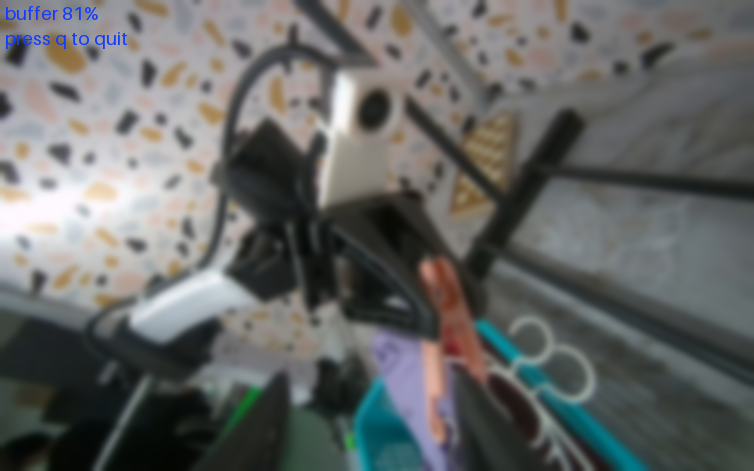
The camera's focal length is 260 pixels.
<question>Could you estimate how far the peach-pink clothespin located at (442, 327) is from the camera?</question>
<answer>about 4.7 inches</answer>
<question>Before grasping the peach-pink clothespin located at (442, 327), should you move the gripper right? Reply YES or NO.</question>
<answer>YES</answer>
